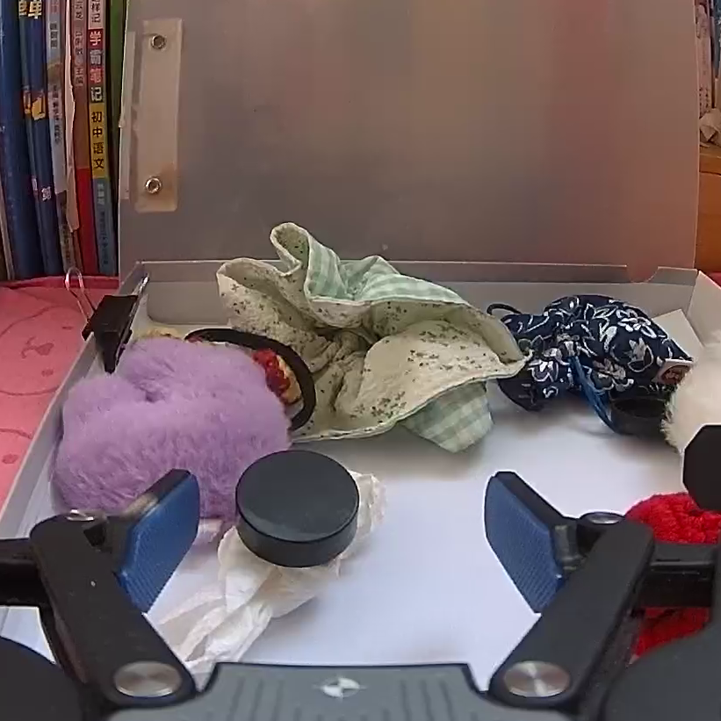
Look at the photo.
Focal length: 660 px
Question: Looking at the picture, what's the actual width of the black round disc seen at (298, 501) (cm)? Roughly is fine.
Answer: 3

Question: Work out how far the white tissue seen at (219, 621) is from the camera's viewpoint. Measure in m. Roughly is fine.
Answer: 0.15

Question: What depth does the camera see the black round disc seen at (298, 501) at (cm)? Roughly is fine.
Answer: 17

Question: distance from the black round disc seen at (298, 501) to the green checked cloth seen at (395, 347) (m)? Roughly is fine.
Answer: 0.08

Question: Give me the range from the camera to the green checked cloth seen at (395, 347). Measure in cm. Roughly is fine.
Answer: 24

